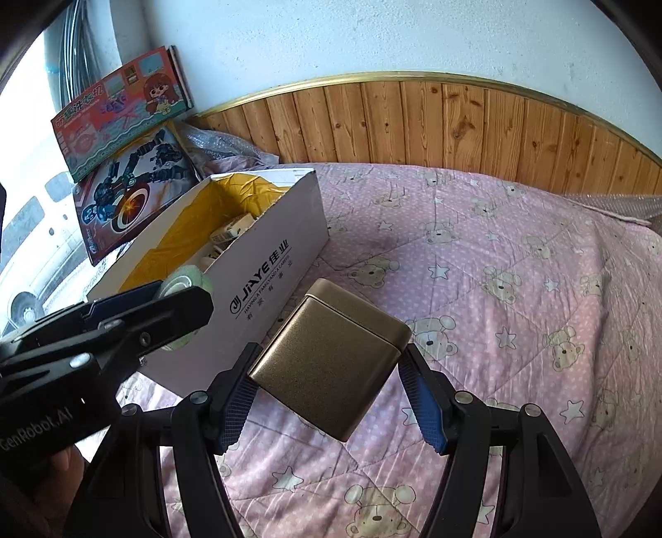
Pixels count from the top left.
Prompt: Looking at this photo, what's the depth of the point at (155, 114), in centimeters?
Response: 55.7 centimeters

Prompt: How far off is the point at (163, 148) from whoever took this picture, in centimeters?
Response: 59.4 centimeters

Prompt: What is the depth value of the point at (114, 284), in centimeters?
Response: 27.3 centimeters

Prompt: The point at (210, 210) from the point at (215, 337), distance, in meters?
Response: 0.297 meters

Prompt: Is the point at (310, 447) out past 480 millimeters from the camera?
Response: no

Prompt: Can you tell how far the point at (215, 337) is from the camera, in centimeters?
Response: 21.4 centimeters

